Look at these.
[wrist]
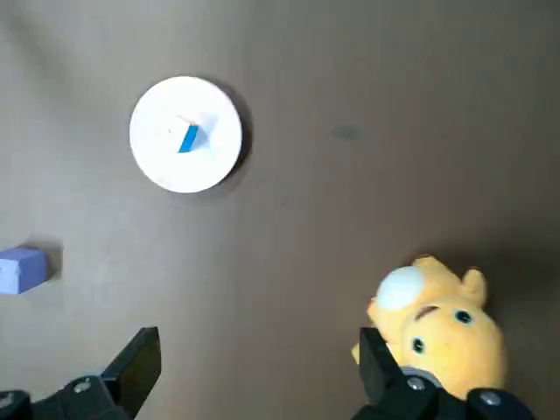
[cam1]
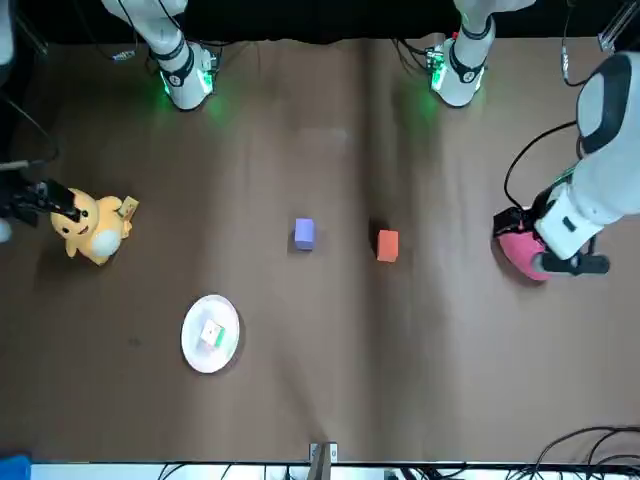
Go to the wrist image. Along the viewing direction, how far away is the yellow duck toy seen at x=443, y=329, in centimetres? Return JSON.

{"value_cm": 37.5}

